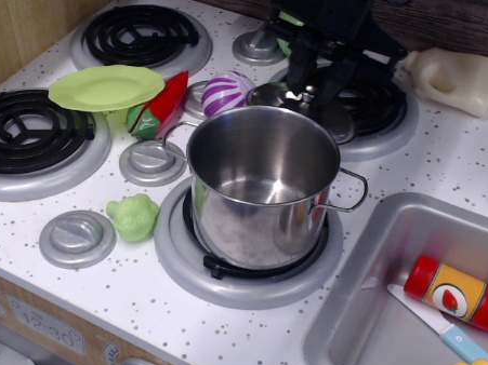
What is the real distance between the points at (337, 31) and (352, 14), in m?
0.019
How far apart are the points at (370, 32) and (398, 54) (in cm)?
2.6
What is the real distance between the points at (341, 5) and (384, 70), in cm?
6.1
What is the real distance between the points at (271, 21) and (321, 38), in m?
0.040
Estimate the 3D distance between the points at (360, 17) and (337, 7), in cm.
1.8
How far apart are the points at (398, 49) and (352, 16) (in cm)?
4.3
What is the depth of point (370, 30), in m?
0.465
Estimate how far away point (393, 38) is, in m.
0.464
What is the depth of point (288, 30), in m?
0.484
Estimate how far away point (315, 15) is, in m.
0.465
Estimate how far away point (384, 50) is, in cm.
45.7
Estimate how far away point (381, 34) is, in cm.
46.5
